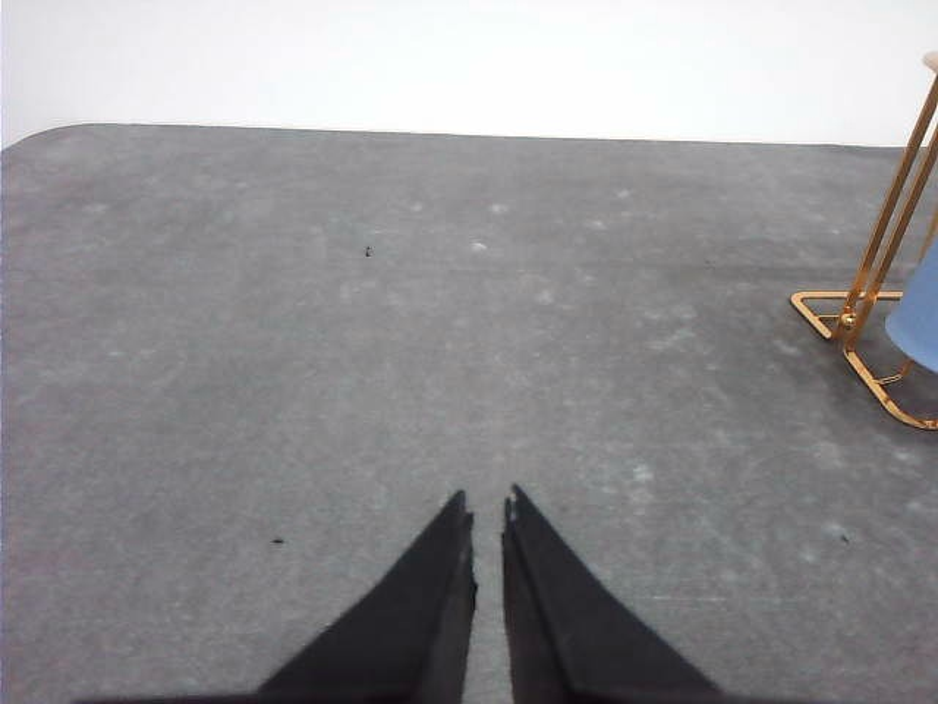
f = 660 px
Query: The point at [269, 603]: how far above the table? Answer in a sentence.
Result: It's 0.0 centimeters up.
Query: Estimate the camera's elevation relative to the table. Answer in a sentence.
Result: It's 20.4 centimeters up.
